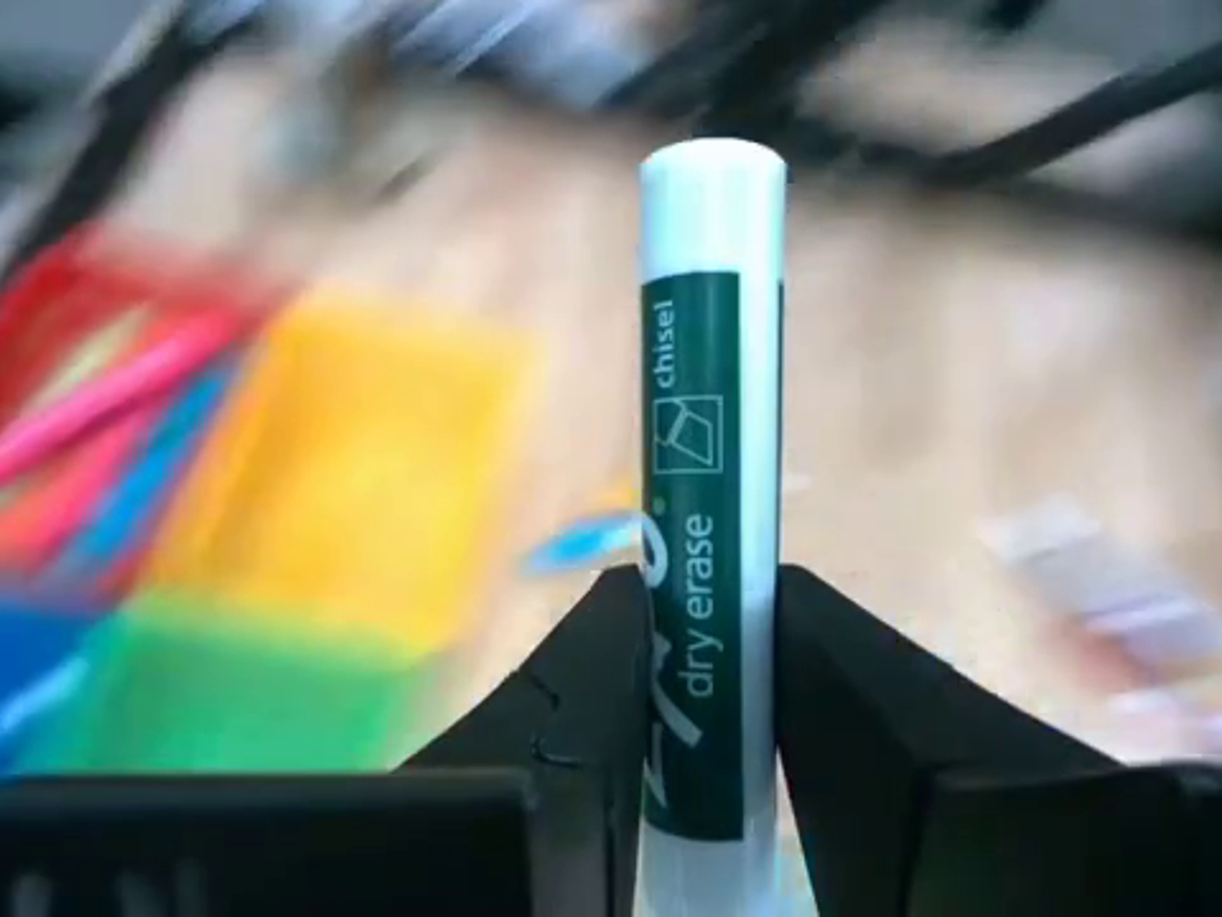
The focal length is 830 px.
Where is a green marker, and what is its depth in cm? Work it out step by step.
Pixel: (714, 179)
Opposite edges: (645, 528), (777, 528)
Apparent size = 777 − 645 = 132 px
Real size ≈ 1.4 cm
Distance from the camera = focal length × real size / apparent size = 830 × 1.4 / 132 = 8.8 cm
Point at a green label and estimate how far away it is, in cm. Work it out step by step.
Pixel: (691, 301)
Opposite edges: (690, 273), (693, 836)
Apparent size = √((693 − 690)² + (836 − 273)²) = 563 px
Real size ≈ 6.0 cm
Distance from the camera = focal length × real size / apparent size = 830 × 6.0 / 563 = 8.8 cm
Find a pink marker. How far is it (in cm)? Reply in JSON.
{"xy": [39, 434], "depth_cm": 35.8}
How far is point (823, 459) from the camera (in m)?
0.456
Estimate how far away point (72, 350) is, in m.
0.391
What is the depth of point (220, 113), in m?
0.506
